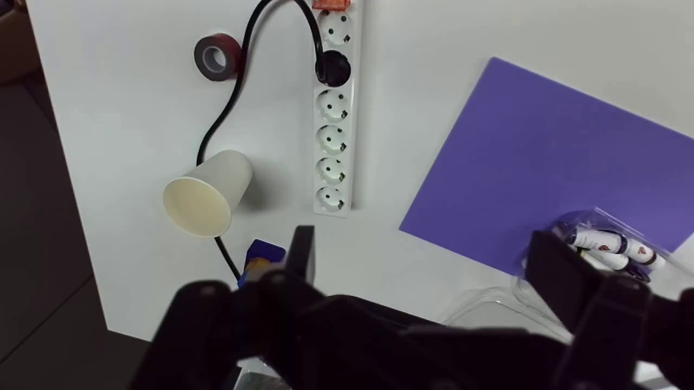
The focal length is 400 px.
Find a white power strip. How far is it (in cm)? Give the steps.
Pixel: (333, 133)
Opposite edges: (313, 106), (356, 108)
Size in the image = √((356 - 313)² + (108 - 106)²) = 43 px
Actual size ≈ 5.0 cm
Distance from the camera = focal length · actual size / size in the image = 400 · 5.0 / 43 = 46.5 cm
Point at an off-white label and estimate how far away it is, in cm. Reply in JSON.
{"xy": [596, 240], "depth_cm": 47.1}
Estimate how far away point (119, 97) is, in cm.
55.0
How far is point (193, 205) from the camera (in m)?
0.49
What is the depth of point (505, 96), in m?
0.45
